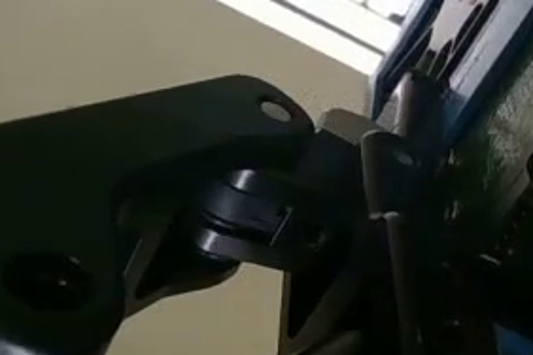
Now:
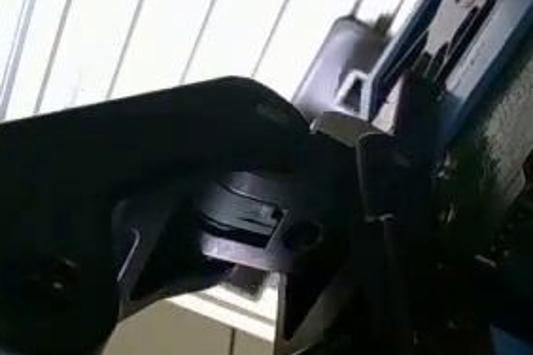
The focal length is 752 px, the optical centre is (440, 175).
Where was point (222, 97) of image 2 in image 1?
on the gripper
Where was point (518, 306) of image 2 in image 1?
moved
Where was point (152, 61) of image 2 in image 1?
out of view
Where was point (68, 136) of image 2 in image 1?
on the gripper
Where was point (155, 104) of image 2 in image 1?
on the gripper
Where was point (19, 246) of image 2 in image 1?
on the gripper
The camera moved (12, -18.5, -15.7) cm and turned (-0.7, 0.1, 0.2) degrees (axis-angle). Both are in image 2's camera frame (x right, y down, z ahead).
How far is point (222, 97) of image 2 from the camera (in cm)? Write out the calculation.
In image 1: it moves with the camera, so can't triangulate
Depth by eye ≈ 10.6 cm
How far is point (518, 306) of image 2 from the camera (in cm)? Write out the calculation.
In image 1: it moved, so can't triangulate
Depth by eye ≈ 11.6 cm
